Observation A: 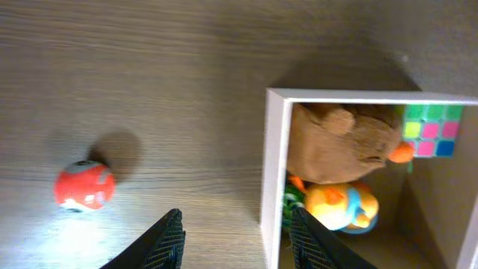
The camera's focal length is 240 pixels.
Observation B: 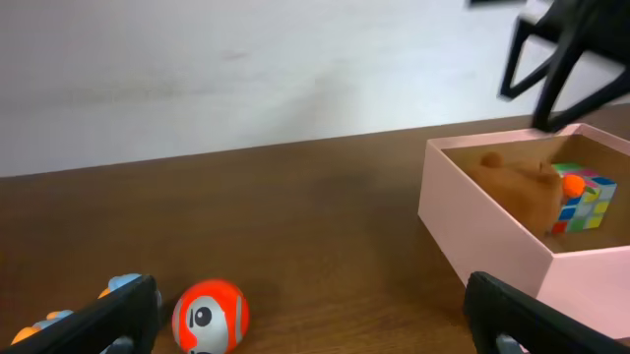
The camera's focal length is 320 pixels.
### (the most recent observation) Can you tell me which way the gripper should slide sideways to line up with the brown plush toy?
right

